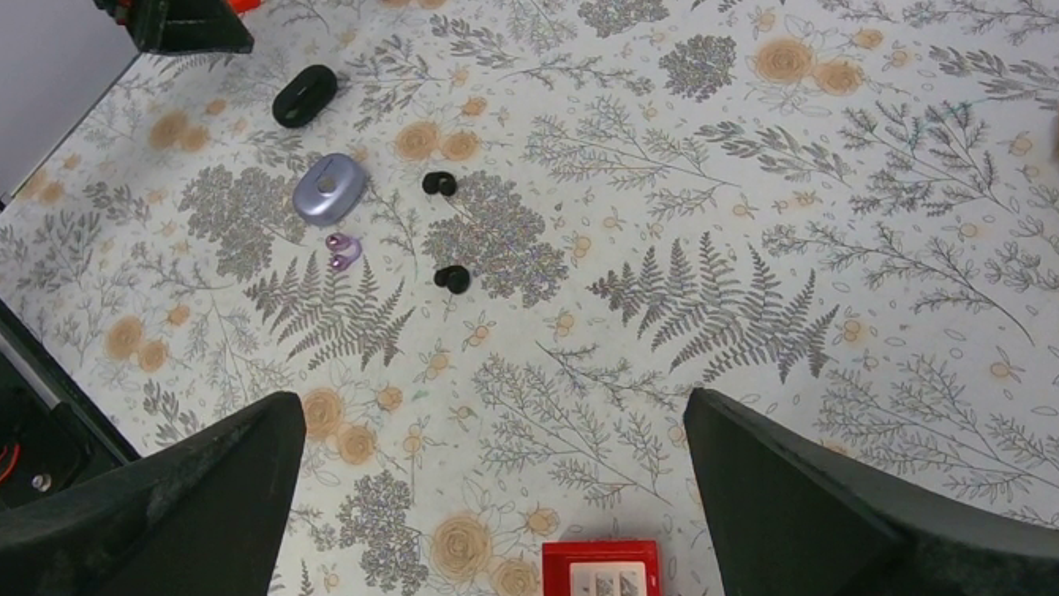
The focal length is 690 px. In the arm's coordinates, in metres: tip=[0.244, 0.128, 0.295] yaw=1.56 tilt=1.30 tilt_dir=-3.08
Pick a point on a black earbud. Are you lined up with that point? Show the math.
Black earbud: at (438, 182)
Where the gripper would land, going straight down: (636, 536)
Offset right in the picture ≈ -0.133 m
Offset up in the picture ≈ 0.276 m
Picture right, in the arm's axes = (cos(yaw), sin(yaw)) = (cos(1.56), sin(1.56)) = (0.011, 1.000)
Picture up, in the arm's axes = (-sin(yaw), cos(yaw)) = (-1.000, 0.011)
Move = offset right × picture right + offset up × picture up = -0.133 × (0.011, 1.000) + 0.276 × (-1.000, 0.011) = (-0.277, -0.130) m
Target = tip + move = (0.244, 0.128) + (-0.277, -0.130) = (-0.033, -0.002) m
Length of the move = √((-0.277)² + (-0.130)²) = 0.306 m
Lined up (within 0.02 m)? 0.306 ≥ 0.02, so no
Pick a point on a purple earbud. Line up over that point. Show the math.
Purple earbud: at (340, 242)
Where the gripper would land, going straight down: (636, 536)
Offset right in the picture ≈ -0.214 m
Offset up in the picture ≈ 0.233 m
Picture right, in the arm's axes = (cos(yaw), sin(yaw)) = (cos(1.56), sin(1.56)) = (0.011, 1.000)
Picture up, in the arm's axes = (-sin(yaw), cos(yaw)) = (-1.000, 0.011)
Move = offset right × picture right + offset up × picture up = -0.214 × (0.011, 1.000) + 0.233 × (-1.000, 0.011) = (-0.235, -0.211) m
Target = tip + move = (0.244, 0.128) + (-0.235, -0.211) = (0.009, -0.083) m
Length of the move = √((-0.235)² + (-0.211)²) = 0.316 m
Lined up to begin with (within 0.02 m)? 0.316 ≥ 0.02, so no
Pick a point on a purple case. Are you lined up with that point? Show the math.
Purple case: at (331, 187)
Where the gripper would land, going straight down: (636, 536)
Offset right in the picture ≈ -0.217 m
Offset up in the picture ≈ 0.275 m
Picture right, in the arm's axes = (cos(yaw), sin(yaw)) = (cos(1.56), sin(1.56)) = (0.011, 1.000)
Picture up, in the arm's axes = (-sin(yaw), cos(yaw)) = (-1.000, 0.011)
Move = offset right × picture right + offset up × picture up = -0.217 × (0.011, 1.000) + 0.275 × (-1.000, 0.011) = (-0.277, -0.214) m
Target = tip + move = (0.244, 0.128) + (-0.277, -0.214) = (-0.033, -0.086) m
Length of the move = √((-0.277)² + (-0.214)²) = 0.350 m
Lined up (within 0.02 m)? 0.350 ≥ 0.02, so no
